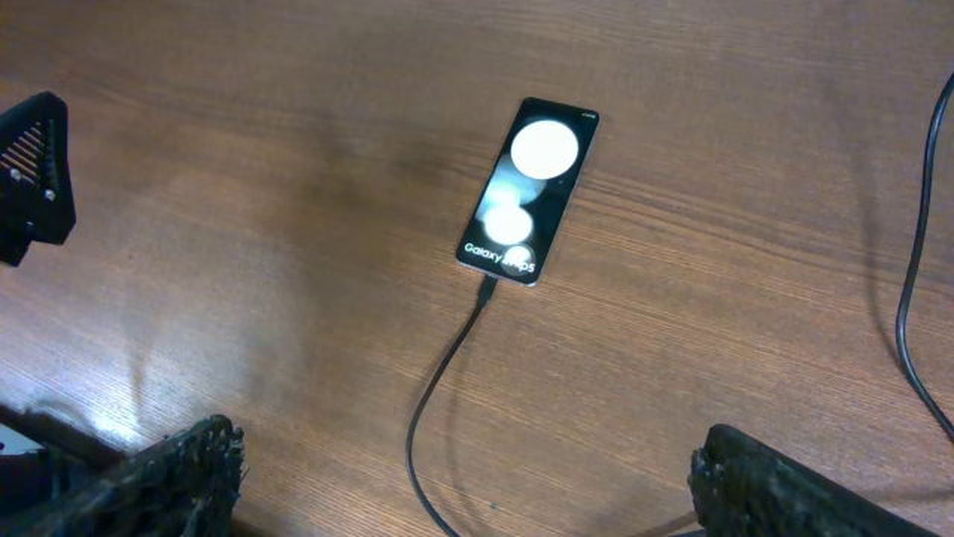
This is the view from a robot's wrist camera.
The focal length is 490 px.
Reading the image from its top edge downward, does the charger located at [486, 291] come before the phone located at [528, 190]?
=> no
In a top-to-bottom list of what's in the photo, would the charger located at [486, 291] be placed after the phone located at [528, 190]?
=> yes
